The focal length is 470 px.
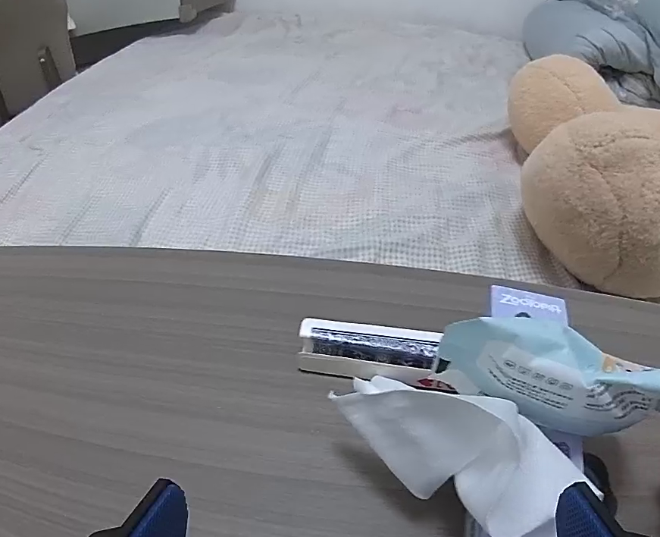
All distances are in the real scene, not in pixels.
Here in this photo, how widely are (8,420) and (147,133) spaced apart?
58.8cm

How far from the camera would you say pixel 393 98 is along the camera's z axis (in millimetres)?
816

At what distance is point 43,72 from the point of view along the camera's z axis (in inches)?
43.57

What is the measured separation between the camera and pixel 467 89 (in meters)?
0.902

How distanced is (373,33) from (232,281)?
1224 millimetres

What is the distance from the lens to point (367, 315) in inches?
10.46

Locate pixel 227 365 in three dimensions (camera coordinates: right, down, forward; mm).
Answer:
(-55, 50, 239)

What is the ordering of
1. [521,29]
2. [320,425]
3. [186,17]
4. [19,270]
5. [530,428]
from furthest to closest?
1. [521,29]
2. [186,17]
3. [19,270]
4. [320,425]
5. [530,428]

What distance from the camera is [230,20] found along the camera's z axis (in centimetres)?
140.5

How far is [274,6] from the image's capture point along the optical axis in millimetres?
1535

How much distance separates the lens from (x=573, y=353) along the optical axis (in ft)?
0.449

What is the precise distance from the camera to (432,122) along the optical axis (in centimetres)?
74.0

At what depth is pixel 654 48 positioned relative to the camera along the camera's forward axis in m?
0.762

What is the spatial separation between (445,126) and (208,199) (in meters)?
0.412

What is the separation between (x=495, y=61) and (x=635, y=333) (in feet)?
3.604

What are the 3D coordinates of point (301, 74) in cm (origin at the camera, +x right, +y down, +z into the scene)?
(-6.4, -40.7, 91.4)

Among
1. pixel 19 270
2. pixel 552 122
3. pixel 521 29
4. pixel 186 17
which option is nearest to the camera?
pixel 19 270

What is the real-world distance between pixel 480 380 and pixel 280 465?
97 mm

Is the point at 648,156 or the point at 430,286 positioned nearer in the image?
the point at 430,286

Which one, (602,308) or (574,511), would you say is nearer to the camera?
(574,511)

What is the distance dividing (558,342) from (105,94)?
102.8 centimetres

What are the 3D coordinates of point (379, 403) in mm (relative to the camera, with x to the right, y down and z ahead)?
(17, 47, 156)

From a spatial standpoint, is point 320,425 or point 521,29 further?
point 521,29
